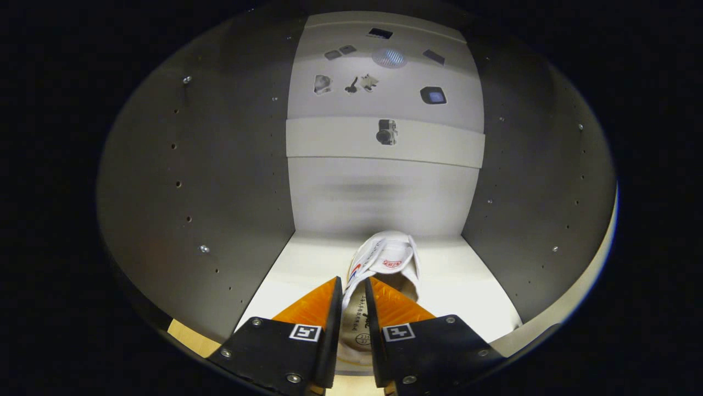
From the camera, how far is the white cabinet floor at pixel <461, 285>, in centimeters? approximately 19.5cm
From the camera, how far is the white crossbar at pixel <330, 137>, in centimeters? approximately 25.5cm
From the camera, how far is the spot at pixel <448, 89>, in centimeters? approximately 21.3cm
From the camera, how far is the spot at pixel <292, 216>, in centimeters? approximately 31.0cm
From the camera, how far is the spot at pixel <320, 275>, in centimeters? approximately 22.4cm
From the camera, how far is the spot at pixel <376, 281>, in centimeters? approximately 13.6cm
